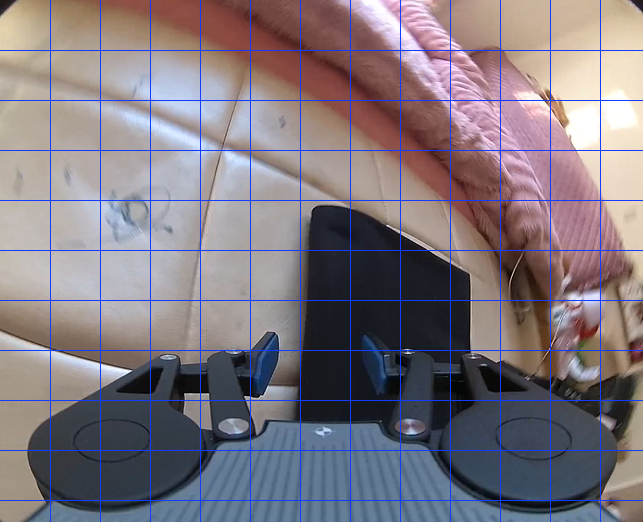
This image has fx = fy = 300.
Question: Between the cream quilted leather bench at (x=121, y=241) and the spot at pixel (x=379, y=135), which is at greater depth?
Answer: The spot at pixel (x=379, y=135).

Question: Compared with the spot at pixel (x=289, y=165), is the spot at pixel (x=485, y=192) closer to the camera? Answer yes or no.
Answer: No.

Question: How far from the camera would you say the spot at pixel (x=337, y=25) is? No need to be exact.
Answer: 32cm.

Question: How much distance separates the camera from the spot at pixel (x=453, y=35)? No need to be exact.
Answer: 164cm.

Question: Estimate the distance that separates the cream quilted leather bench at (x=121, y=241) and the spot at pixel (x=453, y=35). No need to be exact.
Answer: 256cm.

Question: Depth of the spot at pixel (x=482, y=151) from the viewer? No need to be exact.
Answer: 54cm.

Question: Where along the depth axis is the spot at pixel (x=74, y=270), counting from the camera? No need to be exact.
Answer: 12cm.

